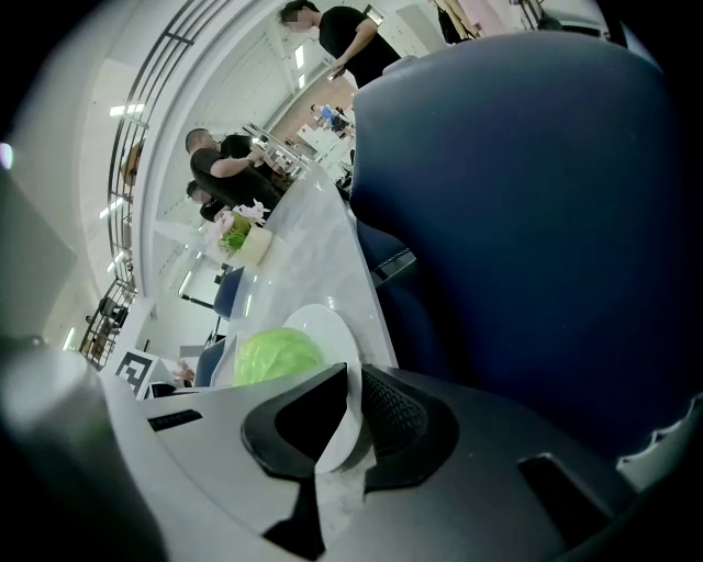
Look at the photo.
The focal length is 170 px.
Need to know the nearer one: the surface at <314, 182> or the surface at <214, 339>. Going with the surface at <314, 182>.
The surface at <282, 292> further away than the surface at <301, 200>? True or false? false
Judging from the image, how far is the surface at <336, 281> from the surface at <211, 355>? Around 77.9 centimeters.
